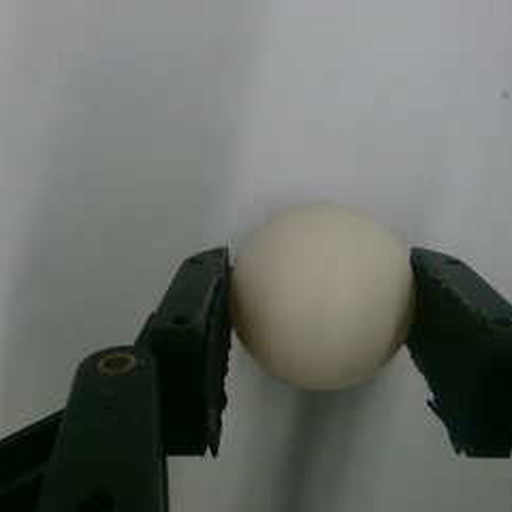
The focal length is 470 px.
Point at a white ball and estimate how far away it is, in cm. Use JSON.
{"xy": [321, 282], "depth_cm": 7.8}
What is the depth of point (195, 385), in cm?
7.1
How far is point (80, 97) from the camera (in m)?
0.13
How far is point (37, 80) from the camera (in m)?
0.13
